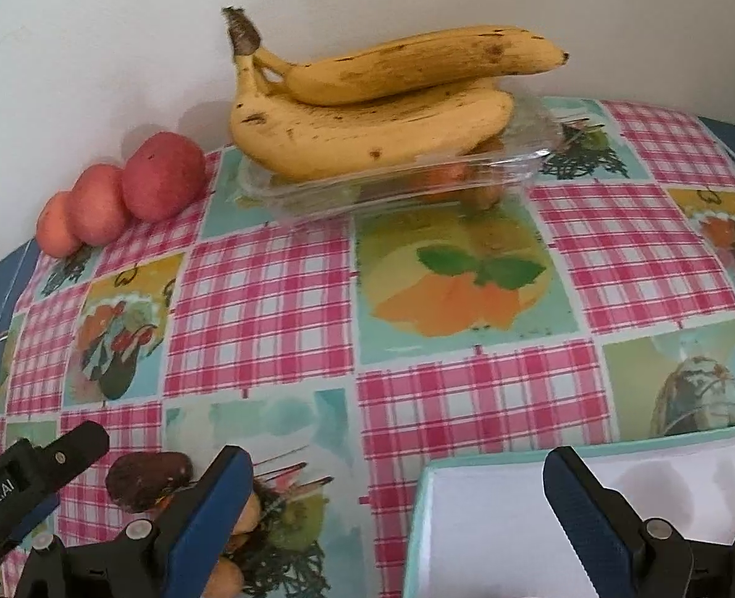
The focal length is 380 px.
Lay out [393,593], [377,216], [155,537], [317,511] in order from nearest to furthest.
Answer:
[155,537]
[393,593]
[317,511]
[377,216]

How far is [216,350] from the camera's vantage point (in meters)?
0.21

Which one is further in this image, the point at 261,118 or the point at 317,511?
the point at 261,118

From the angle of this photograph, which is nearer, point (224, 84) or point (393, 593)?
point (393, 593)

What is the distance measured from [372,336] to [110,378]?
0.19 m

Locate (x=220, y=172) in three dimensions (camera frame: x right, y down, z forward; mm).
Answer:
(-137, -121, 324)

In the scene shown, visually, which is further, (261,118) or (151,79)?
(151,79)

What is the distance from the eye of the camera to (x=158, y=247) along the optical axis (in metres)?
0.29

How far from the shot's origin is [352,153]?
192 millimetres

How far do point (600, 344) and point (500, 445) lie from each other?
76 millimetres

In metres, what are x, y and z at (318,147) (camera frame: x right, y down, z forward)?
(-0.027, -0.082, 0.192)

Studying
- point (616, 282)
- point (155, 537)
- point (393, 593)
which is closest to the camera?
point (155, 537)

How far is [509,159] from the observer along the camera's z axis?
177 millimetres

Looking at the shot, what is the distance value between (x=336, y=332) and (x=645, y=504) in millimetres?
186

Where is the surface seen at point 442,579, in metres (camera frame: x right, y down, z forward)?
(0.032, 0.123, 0.132)

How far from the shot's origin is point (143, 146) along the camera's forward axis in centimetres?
27.2

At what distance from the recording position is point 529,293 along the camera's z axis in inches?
7.61

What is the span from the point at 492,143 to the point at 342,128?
8.6cm

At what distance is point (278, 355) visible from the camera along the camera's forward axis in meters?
0.20

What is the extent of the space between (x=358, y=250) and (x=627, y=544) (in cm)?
20.7

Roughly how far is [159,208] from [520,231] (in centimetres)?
27.9

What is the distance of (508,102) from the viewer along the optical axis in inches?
8.03

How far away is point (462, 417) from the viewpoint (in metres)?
0.17
